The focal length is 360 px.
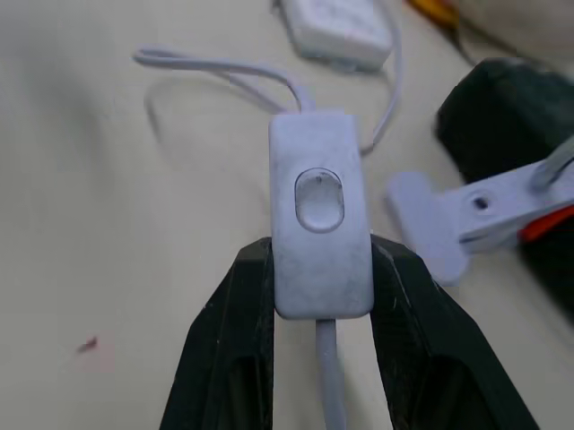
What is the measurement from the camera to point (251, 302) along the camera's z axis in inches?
2.67

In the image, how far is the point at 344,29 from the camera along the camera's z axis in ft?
0.893

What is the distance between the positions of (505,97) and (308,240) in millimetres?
211

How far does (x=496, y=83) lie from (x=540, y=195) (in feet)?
0.292

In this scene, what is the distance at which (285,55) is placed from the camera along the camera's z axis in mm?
272

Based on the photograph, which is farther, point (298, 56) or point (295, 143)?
point (298, 56)

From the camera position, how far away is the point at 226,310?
67 millimetres

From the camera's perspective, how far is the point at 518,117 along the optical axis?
0.216m

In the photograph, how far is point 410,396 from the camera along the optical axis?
0.210 ft

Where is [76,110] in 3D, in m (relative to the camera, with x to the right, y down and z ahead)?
(-0.107, -0.054, 0.182)

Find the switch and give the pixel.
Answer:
(318,228)

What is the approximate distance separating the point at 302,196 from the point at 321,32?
0.223 metres

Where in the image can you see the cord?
[220,67]

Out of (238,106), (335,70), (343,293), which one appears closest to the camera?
(343,293)

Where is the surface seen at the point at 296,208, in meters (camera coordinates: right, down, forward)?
(0.003, -0.002, 0.086)

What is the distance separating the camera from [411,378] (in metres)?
0.063

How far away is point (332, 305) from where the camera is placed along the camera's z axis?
8.1cm

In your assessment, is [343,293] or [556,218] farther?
[556,218]

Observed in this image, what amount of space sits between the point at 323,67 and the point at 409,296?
249 mm
